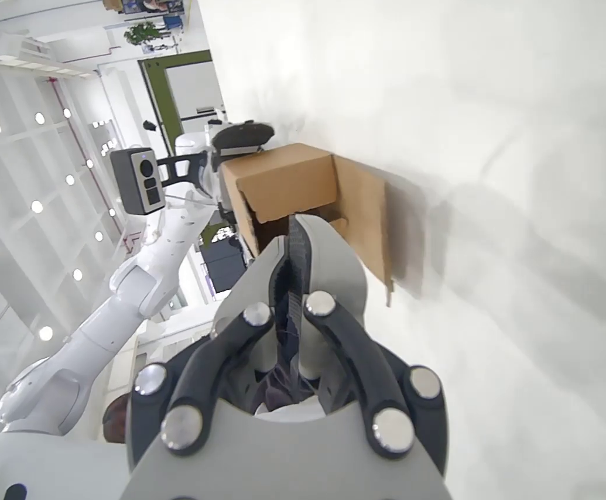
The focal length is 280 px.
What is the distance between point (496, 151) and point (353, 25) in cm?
10.6

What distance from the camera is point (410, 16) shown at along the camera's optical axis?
0.346ft

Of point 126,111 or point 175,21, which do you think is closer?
point 175,21

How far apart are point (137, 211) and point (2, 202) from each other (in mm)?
6031

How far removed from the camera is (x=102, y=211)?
6.573m

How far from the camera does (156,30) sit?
4948 mm

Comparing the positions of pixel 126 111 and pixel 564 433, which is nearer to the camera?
pixel 564 433

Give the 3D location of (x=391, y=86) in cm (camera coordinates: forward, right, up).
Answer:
(13.1, 4.4, 8.1)

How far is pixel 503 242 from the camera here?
10.5 centimetres

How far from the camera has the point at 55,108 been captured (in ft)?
18.617

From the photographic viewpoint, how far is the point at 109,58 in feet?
17.890

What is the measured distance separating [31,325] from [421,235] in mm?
6273

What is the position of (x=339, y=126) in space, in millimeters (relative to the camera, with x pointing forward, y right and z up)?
(192, 25, 89)

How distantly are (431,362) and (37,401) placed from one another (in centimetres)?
64.2

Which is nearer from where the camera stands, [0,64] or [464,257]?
[464,257]

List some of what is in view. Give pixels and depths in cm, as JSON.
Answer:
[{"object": "carton", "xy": [284, 178], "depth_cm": 20.3}]

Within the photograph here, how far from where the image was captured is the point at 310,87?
0.213 metres

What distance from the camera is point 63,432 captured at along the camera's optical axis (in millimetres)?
480
